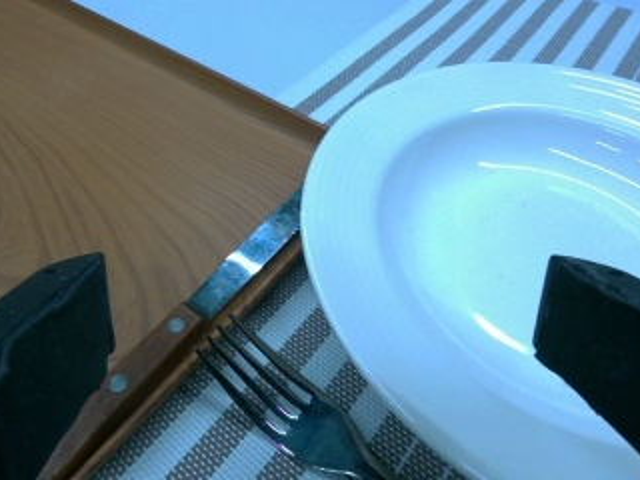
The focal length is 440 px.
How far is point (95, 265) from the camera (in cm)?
8.0
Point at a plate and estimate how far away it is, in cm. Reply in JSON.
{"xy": [497, 165], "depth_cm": 21.1}
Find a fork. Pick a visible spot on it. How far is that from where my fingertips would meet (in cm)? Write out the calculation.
Where the fingertips would meet: at (317, 264), depth: about 11.2 cm
Fork: at (307, 425), depth: about 14.8 cm
Forward = object depth - fingertip depth = 14.8 - 11.2 = 3.6 cm
Right of the fingertips: about -0.1 cm
Down from the fingertips: about 5.7 cm
Distance = sqrt(forward^2 + right^2 + down^2) = sqrt(3.6^2 + (-0.1)^2 + 5.7^2) = 6.7 cm
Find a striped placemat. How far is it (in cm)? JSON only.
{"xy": [197, 441], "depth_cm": 14.7}
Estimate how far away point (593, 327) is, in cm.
7.5
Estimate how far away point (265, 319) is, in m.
0.175
